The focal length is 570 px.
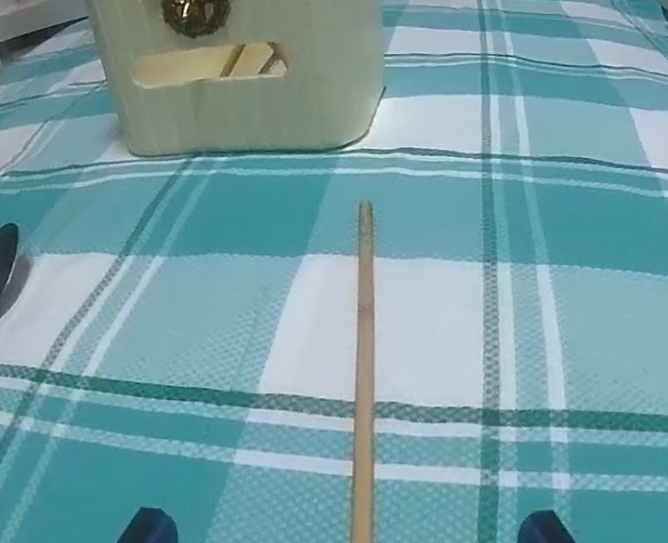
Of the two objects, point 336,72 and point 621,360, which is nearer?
point 621,360

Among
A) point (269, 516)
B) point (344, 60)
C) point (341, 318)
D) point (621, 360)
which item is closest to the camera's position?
point (269, 516)

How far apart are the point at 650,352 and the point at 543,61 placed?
1.019 ft

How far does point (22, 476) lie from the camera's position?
0.17 m

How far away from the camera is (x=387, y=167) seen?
297 millimetres

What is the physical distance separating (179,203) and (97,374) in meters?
0.12

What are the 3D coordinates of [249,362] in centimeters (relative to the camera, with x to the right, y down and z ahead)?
(-3.0, 3.2, 20.1)

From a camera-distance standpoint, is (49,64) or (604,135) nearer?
(604,135)

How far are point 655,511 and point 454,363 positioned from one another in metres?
0.08

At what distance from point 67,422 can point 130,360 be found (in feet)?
0.11

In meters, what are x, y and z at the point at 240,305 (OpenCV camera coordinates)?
(-0.037, 0.013, 0.226)

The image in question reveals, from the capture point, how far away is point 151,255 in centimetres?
25.9

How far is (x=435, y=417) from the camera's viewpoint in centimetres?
17.4

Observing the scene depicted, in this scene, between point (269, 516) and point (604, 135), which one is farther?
point (604, 135)

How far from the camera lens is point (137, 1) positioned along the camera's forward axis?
0.906 ft

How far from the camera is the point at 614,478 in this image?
148 millimetres

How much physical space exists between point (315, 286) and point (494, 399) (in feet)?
0.28

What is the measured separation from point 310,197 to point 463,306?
105 millimetres

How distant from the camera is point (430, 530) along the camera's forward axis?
14.4cm

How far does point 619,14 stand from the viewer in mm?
565

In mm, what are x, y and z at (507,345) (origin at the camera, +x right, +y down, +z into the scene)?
(61, 25, 195)

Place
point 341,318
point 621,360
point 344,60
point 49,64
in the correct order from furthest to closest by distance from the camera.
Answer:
point 49,64, point 344,60, point 341,318, point 621,360

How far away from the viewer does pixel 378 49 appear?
0.36 meters
